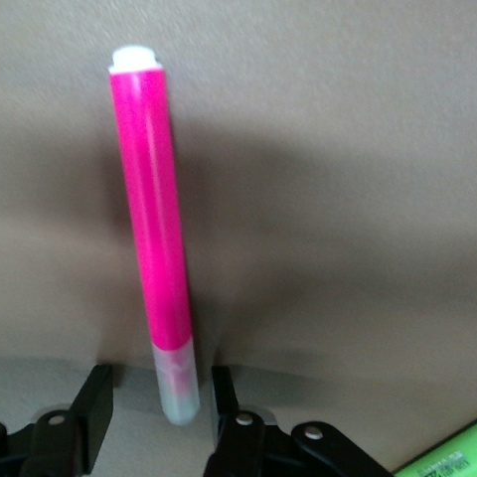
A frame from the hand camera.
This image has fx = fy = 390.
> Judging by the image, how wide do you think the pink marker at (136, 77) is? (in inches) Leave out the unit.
0.6
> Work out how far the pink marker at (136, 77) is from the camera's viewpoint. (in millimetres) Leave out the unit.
104
